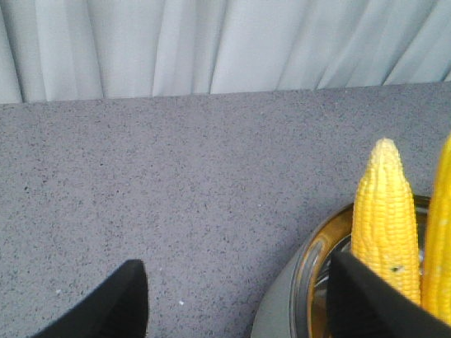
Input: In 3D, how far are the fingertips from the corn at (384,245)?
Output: 18.7 cm
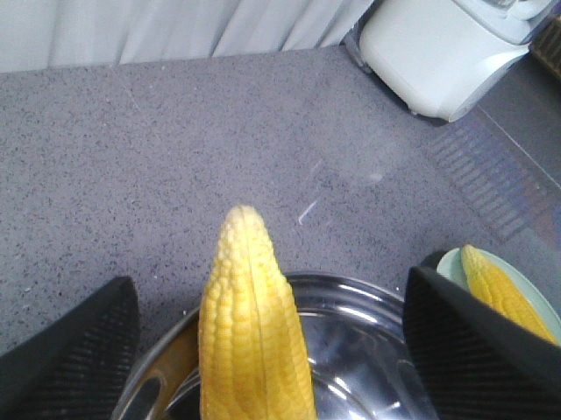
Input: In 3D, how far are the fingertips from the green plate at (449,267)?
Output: 40.2 cm
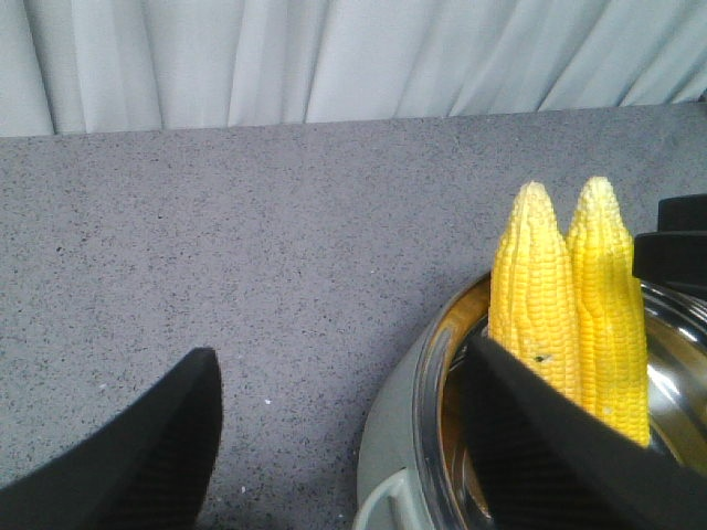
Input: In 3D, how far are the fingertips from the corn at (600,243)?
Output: 21.6 cm
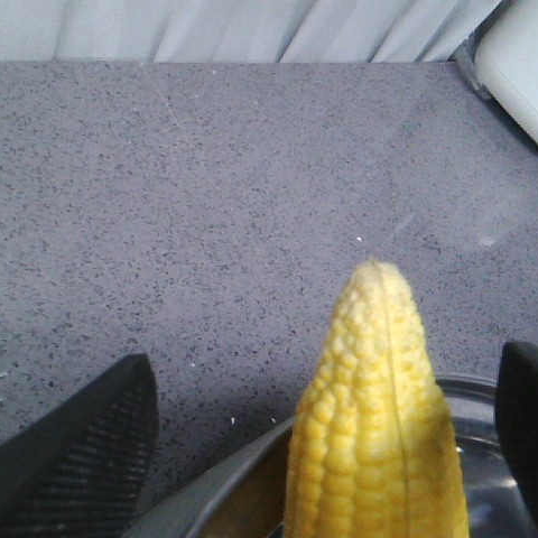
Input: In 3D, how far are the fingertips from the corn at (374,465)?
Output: 1.9 cm
